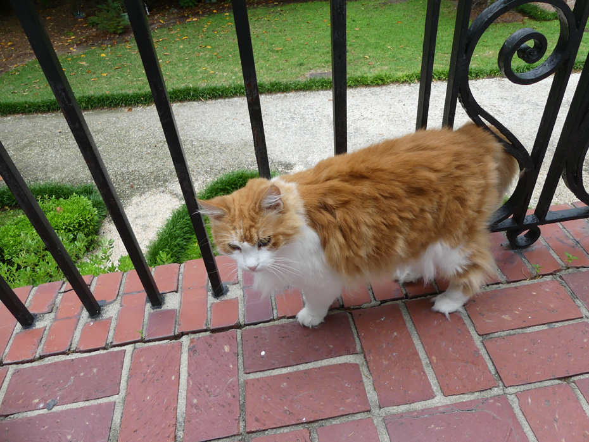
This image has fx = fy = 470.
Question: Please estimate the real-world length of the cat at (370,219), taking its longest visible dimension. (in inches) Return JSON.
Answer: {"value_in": 17.6}

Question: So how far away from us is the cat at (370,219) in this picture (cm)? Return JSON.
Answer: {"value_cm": 69.2}

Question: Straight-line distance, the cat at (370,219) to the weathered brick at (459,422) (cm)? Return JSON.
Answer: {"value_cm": 32.7}

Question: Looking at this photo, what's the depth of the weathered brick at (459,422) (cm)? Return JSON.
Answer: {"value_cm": 69.3}

